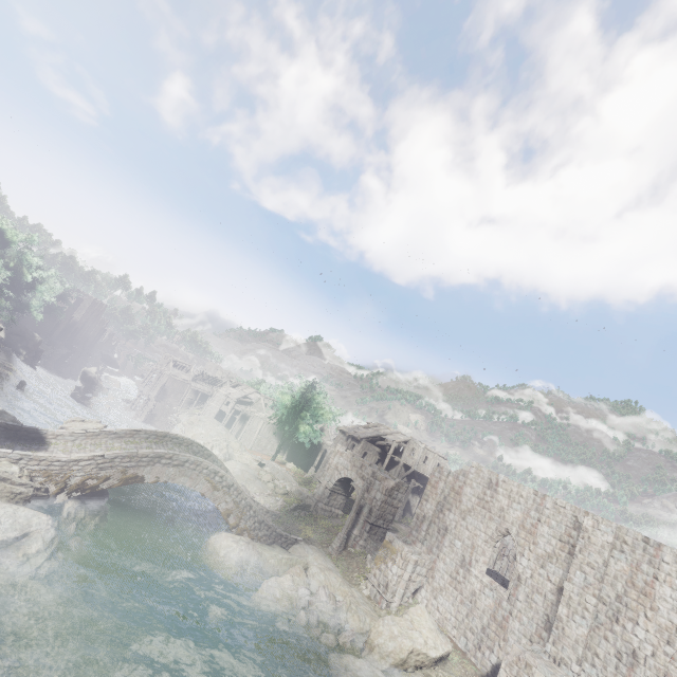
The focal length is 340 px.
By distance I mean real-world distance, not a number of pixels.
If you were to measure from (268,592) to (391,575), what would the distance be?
7.69m

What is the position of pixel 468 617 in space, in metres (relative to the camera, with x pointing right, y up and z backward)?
(7.41, -15.93, -19.34)

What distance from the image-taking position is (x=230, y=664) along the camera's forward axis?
44.8ft

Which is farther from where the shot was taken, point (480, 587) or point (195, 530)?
point (195, 530)

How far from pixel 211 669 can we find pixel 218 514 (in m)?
12.5

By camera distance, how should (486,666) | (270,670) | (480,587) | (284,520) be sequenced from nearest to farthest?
1. (270,670)
2. (486,666)
3. (480,587)
4. (284,520)

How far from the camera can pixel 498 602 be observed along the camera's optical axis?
18.7 m

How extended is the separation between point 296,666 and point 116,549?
10384mm

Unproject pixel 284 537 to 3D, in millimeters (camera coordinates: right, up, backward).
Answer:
(-3860, -14128, -23984)

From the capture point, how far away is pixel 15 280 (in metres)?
36.6

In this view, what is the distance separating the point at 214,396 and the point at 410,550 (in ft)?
175

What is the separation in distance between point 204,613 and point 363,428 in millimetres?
31121

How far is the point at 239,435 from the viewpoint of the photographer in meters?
57.8

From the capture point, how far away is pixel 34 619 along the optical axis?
37.8 feet

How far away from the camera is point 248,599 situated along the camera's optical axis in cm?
1798

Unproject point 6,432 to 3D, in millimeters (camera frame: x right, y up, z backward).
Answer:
(-17619, -4974, -17984)

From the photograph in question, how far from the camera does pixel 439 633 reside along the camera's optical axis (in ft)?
57.4

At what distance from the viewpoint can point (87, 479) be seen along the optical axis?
55.9 feet

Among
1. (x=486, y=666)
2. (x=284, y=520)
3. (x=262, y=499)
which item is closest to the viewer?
(x=486, y=666)

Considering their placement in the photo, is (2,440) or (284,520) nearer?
(2,440)

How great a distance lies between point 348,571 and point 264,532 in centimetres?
642

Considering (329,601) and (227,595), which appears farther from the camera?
(329,601)

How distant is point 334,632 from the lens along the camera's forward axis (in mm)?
17328
